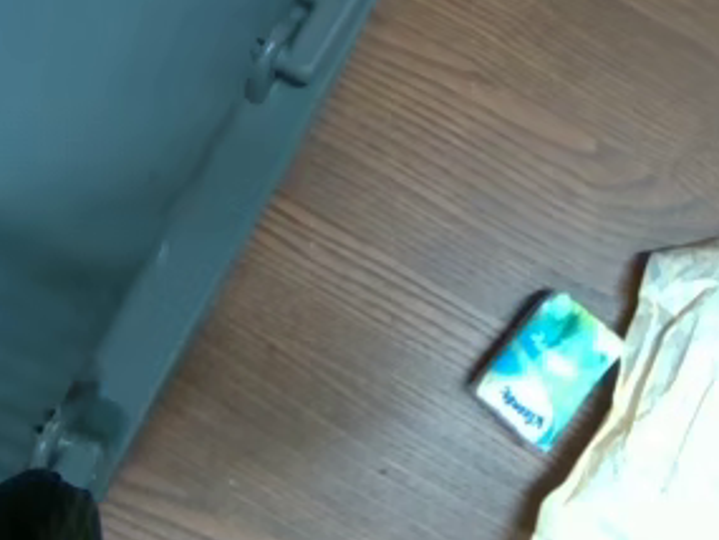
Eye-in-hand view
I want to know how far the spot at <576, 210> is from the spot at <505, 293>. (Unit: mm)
65 millimeters
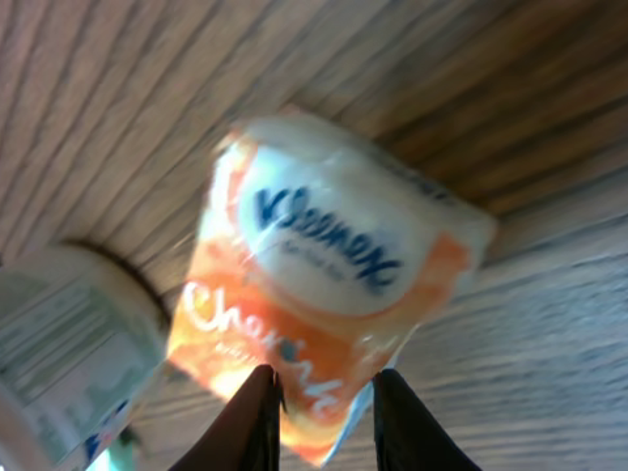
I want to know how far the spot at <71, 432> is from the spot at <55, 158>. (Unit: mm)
81 millimeters
